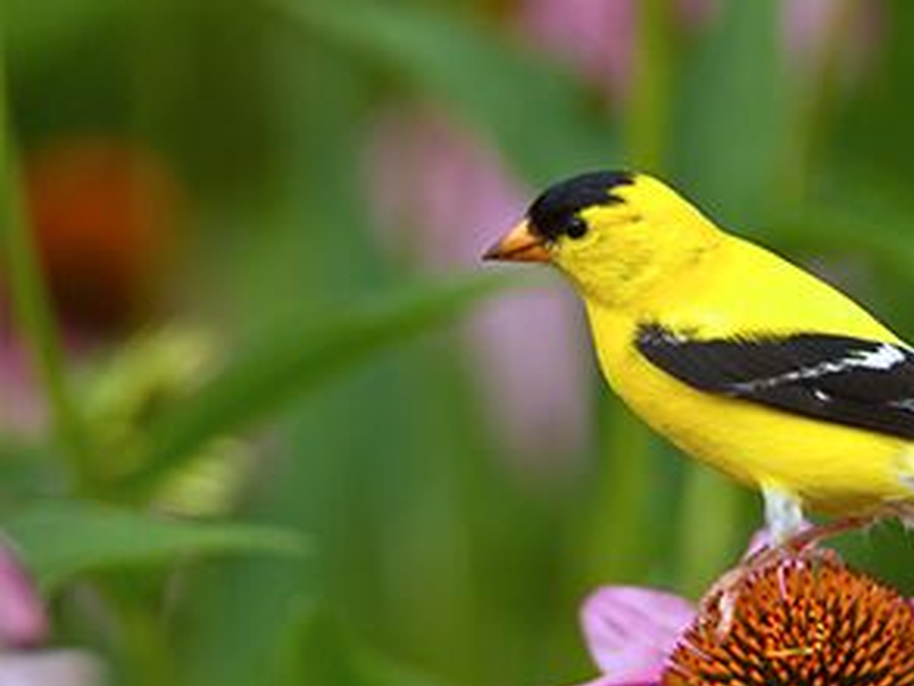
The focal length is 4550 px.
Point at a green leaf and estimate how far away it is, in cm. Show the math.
Location: (301, 366)
Opposite edges: (126, 478), (497, 279)
Size in pixels = sqrt((497 - 126)^2 + (478 - 279)^2) = 421 px
Real size ≈ 7.7 cm
Depth = focal length * real size / size in pixels = 4550 * 7.7 / 421 = 83.2 cm
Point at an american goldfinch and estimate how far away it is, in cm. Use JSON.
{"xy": [790, 372], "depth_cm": 67.7}
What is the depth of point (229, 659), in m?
1.18
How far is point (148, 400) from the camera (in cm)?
94.2
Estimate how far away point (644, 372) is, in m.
0.70
